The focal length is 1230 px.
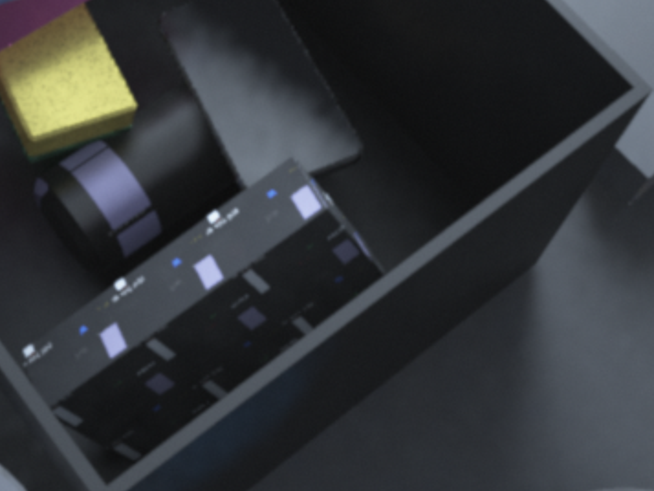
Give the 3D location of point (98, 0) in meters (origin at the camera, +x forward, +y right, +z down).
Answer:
(0.801, -0.150, -0.161)

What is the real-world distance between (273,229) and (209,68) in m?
0.153

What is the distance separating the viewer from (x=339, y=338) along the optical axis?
521mm

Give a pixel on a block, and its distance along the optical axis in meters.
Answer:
(645, 151), 0.744 meters

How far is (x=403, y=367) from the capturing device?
728 millimetres

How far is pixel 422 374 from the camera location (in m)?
0.729

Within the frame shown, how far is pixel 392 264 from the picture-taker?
75.0cm

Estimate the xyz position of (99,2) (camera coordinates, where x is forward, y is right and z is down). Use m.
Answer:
(0.801, -0.149, -0.159)

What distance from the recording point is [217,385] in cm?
65.4

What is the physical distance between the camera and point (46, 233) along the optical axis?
73.8 centimetres

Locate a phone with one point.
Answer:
[257, 85]

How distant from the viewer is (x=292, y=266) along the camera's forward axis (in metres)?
0.609

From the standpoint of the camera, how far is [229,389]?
662 millimetres
